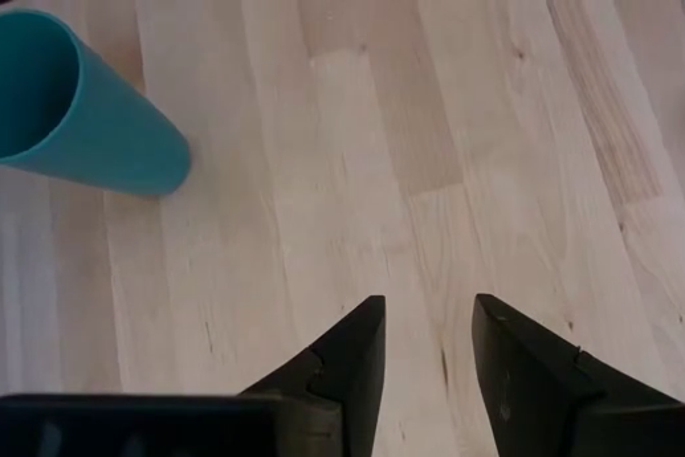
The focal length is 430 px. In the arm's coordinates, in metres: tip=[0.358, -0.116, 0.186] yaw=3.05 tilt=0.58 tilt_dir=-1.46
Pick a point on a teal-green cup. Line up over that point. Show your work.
Teal-green cup: at (53, 85)
Going straight down, the gripper lands at: (444, 331)
Offset right in the picture ~ -0.242 m
Offset up in the picture ~ 0.153 m
Picture right, in the arm's axes = (cos(yaw), sin(yaw)) = (cos(3.05), sin(3.05)) = (-0.996, 0.091)
Picture up, in the arm's axes = (-sin(yaw), cos(yaw)) = (-0.091, -0.996)
Move = offset right * picture right + offset up * picture up = -0.242 * (-0.996, 0.091) + 0.153 * (-0.091, -0.996) = (0.227, -0.174) m
New position = tip + move = (0.358, -0.116) + (0.227, -0.174) = (0.585, -0.290) m
Length of the move = sqrt(0.227**2 + (-0.174)**2) = 0.286 m
Lined up already (within 0.02 m)? 0.286 >= 0.02, so no
